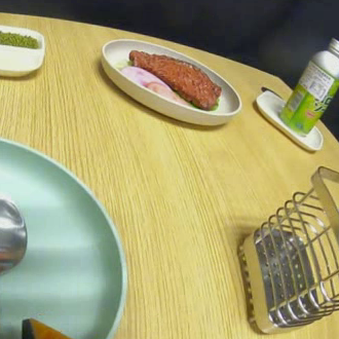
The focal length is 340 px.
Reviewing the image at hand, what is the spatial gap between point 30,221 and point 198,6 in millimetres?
718

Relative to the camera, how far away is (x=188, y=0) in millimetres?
699

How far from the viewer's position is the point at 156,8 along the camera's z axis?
693 mm

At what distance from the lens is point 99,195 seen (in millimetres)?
262

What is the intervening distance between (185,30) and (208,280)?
68.1cm

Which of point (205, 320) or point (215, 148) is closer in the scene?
point (205, 320)

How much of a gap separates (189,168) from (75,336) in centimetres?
22.0

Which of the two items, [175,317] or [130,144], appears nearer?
[175,317]

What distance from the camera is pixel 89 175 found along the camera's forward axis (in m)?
0.275

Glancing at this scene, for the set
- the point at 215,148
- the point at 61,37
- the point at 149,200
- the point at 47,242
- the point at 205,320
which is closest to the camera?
the point at 47,242

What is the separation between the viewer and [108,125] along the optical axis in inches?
13.46

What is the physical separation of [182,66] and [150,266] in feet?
1.114

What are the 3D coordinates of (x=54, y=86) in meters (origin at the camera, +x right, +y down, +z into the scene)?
(-0.125, -0.111, 0.363)

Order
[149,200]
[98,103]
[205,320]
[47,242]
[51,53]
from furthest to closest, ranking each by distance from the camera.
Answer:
[51,53], [98,103], [149,200], [205,320], [47,242]

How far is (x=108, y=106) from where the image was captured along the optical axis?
1.218 ft

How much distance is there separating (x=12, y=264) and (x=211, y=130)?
31.6 cm

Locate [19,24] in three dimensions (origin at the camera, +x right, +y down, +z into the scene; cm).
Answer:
(-22.8, -29.8, 50.0)

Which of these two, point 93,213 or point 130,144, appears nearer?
point 93,213

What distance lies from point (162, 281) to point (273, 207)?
0.605 ft

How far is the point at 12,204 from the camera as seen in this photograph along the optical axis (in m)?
0.204

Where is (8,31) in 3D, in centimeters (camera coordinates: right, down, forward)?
(-21.0, -24.0, 41.9)

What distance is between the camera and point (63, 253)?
0.200 m

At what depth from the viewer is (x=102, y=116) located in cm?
35.1
